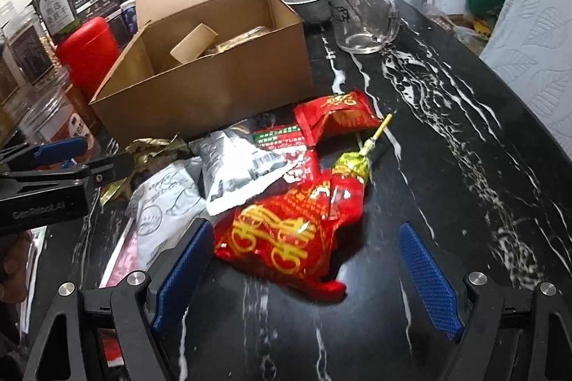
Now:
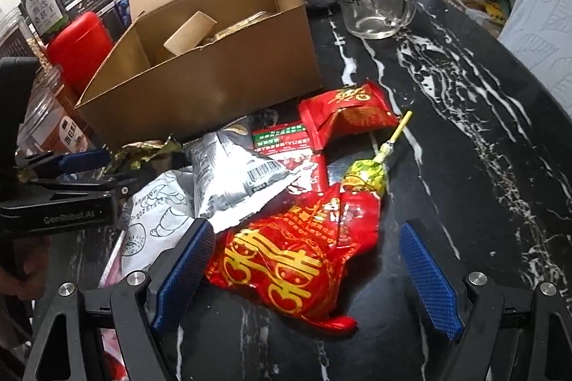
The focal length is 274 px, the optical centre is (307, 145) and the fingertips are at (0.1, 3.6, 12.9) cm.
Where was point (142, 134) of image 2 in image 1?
[151, 131]
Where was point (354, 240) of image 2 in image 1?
[343, 213]
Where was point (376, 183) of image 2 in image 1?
[360, 171]
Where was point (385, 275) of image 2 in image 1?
[370, 249]
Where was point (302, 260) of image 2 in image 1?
[300, 226]
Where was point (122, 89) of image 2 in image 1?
[132, 90]
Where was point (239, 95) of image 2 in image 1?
[241, 100]
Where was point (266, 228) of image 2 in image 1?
[269, 204]
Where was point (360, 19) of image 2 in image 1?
[349, 36]
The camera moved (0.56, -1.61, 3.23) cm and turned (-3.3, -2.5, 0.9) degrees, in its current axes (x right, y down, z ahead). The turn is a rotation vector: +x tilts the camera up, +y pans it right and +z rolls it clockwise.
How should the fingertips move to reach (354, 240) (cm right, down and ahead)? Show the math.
In image 1: (343, 213)
Lens distortion: small
Without the rotation = (343, 213) rotated by (3.3, 2.5, -0.9) degrees = (356, 196)
Shift in y = 196 - 240 = -44 px
Pixels from centre = 196 - 145 = 51 px
Depth = (focal length * move down - pixels from centre * move ahead) / shift = (274 * (-1.61) - 51 * 3.23) / (-44) = (-441.14 - 164.73) / (-44) = -605.87 / (-44) = 13.8 cm
Right of the camera ~ 2.5 cm
Down from the camera ~ 5.1 cm
Offset = (right, down, depth) - fingertips = (2.5, 5.1, 13.8) - (0.1, 3.6, 12.9) = (2.4, 1.5, 0.9) cm
Between the fingers? maybe
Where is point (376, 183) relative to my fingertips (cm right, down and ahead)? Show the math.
In image 1: (360, 171)
Lens distortion: small
Without the rotation = (360, 171) rotated by (3.3, 2.5, -0.9) degrees = (373, 154)
Shift in y = 154 - 183 = -29 px
Pixels from centre = 154 - 145 = 9 px
Depth = (focal length * move down - pixels from centre * move ahead) / shift = (274 * (-1.61) - 9 * 3.23) / (-29) = (-441.14 - 29.07) / (-29) = -470.21 / (-29) = 16.2 cm
Right of the camera = (x - centre x) * depth / focal length = (376 - 307) * 16.2 / 274 = 4.1 cm
Down from the camera = (y - centre y) * depth / focal length = (183 - 145) * 16.2 / 274 = 2.2 cm
Offset = (right, down, depth) - fingertips = (4.1, 2.2, 16.2) - (0.1, 3.6, 12.9) = (4.0, -1.4, 3.3) cm
Between the fingers? no
